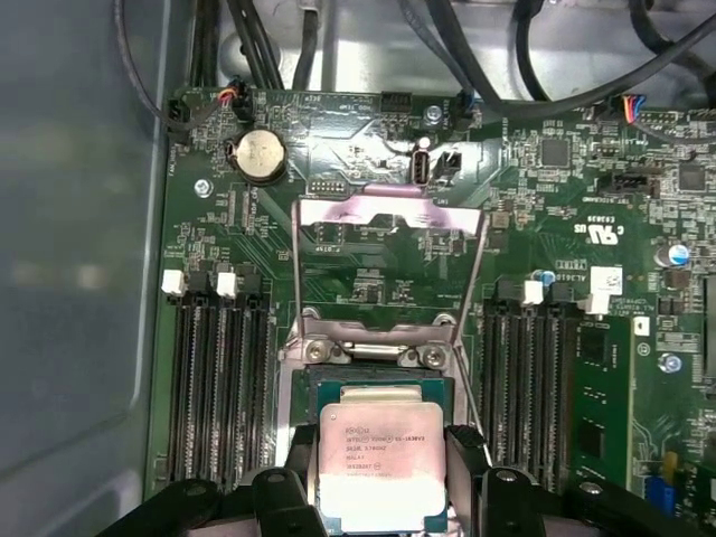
In the depth comparison of the spot at pixel [166, 380] and the spot at pixel [339, 426], the closer one is the spot at pixel [339, 426].
The 3D distance between the spot at pixel [166, 380] and the spot at pixel [339, 426] comes to 7.5 cm.
The spot at pixel [341, 46] sits 20.3 cm from the camera.
From the viewpoint, the spot at pixel [568, 166] is farther than the spot at pixel [39, 37] by approximately 7.1 cm.
